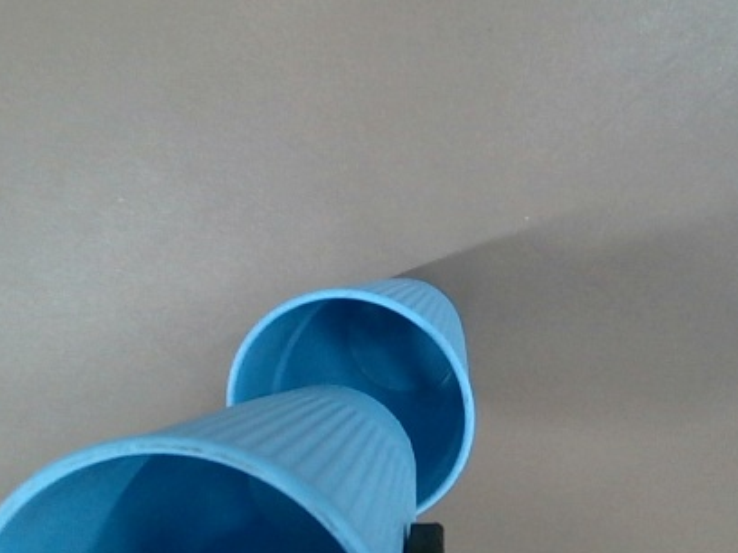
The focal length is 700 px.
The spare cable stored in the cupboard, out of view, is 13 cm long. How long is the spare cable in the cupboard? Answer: The spare cable is 13 cm long.
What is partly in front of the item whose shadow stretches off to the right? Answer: A ribbed blue cup is partly in front of it, closer to the camera.
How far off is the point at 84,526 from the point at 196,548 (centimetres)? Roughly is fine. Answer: around 4 centimeters
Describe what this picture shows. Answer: Two ribbed blue cups, one overlapping the other, are seen from above against a plain grey-brown surface.
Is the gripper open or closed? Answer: Can't tell from this view.
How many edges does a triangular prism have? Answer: A triangular prism has nine edges.
